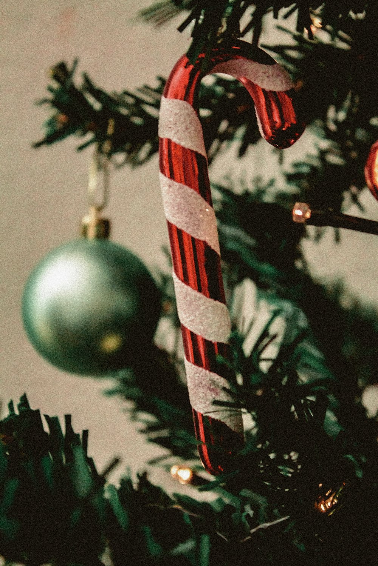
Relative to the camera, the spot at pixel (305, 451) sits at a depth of 17.8 cm.
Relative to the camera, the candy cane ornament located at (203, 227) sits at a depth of 19.4 cm.
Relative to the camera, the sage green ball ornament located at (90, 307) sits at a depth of 26.8 cm.
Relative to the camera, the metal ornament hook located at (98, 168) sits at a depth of 30.2 cm.
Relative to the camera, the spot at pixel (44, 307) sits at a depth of 27.3 cm.
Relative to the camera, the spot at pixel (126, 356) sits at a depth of 27.8 cm.
